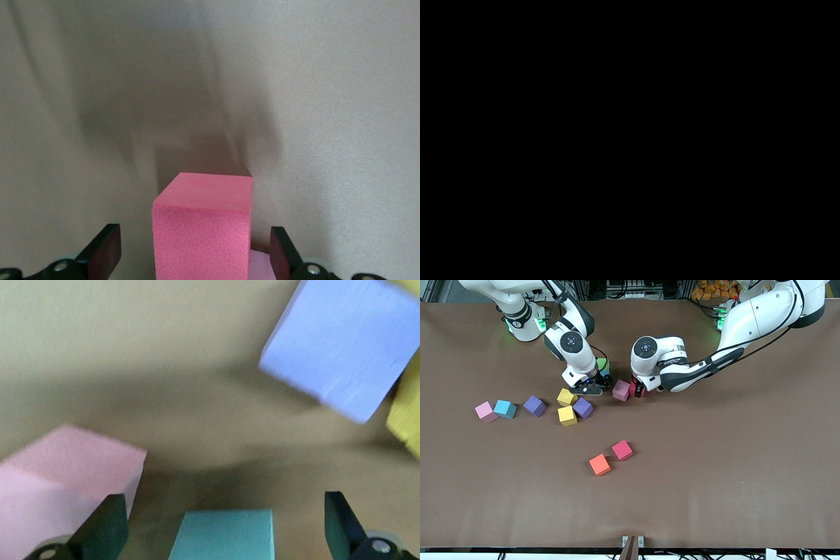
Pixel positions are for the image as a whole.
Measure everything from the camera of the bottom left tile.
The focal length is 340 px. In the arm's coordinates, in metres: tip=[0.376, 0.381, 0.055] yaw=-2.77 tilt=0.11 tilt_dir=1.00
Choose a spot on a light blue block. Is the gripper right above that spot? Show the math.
Light blue block: pixel (222, 546)
Going straight down, the gripper lands at: (239, 448)
Gap right in the picture ≈ -0.007 m
Gap up in the picture ≈ -0.041 m
Picture right, in the arm's axes = (cos(yaw), sin(yaw)) = (cos(-2.77), sin(-2.77)) = (-0.932, -0.363)
Picture up, in the arm's axes = (-sin(yaw), cos(yaw)) = (0.363, -0.932)
Move = gap right · picture right + gap up · picture up = -0.007 · (-0.932, -0.363) + (-0.041) · (0.363, -0.932) = (-0.008, 0.041) m
New position = tip + move = (0.376, 0.381) + (-0.008, 0.041) = (0.368, 0.422) m
Distance to move = √((-0.008)² + 0.041²) = 0.042 m
Lined up (within 0.02 m)? 0.042 ≥ 0.02, so no
